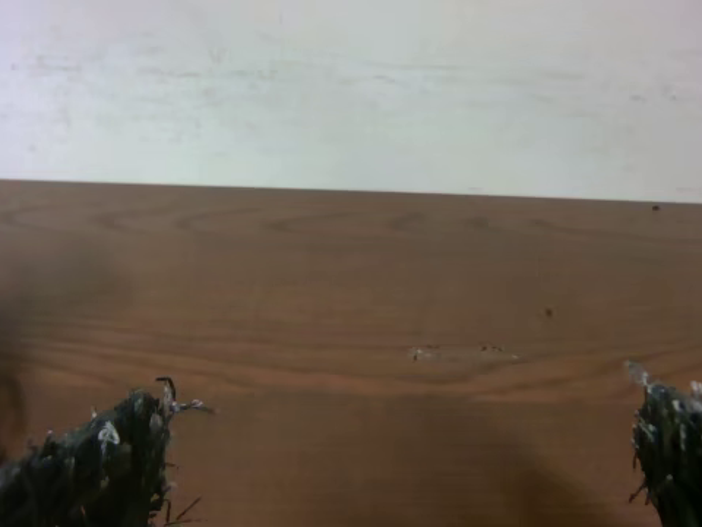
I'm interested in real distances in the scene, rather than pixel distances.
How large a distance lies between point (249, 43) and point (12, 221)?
32.8cm

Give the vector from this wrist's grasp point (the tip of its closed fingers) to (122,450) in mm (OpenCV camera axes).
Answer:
(-47, -2, -10)

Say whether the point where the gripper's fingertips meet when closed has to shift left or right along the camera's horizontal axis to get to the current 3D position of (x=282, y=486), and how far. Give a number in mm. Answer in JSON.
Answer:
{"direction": "left", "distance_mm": 45}

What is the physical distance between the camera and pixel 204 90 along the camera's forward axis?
575mm

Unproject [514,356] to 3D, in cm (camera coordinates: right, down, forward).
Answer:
(12.5, 7.1, 35.3)

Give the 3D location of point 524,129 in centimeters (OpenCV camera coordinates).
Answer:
(21.2, -16.3, 56.1)

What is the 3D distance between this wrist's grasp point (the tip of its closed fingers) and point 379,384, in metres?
0.244

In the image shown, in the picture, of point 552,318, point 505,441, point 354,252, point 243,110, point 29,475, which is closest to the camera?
point 29,475

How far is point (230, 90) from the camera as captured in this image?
0.572 metres

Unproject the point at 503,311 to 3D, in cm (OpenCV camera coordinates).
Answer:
(13.3, 4.1, 40.2)

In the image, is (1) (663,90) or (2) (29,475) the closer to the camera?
(2) (29,475)

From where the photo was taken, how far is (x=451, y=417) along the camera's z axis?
30.5 centimetres

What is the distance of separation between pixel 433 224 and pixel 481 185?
0.362ft

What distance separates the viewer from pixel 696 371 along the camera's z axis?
334 mm

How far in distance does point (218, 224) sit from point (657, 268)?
470 mm

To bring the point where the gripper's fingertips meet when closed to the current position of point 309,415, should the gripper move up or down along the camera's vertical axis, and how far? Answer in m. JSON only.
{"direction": "down", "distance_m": 0.064}

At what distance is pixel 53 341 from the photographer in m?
0.378

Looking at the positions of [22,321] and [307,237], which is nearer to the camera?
[22,321]

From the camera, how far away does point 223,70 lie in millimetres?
562

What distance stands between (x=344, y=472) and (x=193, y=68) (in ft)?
1.590

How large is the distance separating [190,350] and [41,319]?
13.5cm

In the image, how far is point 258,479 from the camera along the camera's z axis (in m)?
0.272

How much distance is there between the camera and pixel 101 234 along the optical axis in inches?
20.64

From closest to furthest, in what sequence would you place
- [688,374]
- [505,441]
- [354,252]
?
[505,441]
[688,374]
[354,252]

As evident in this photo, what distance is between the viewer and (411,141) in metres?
0.582

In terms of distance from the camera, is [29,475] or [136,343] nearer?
[29,475]

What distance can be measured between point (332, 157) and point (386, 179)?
2.91 inches
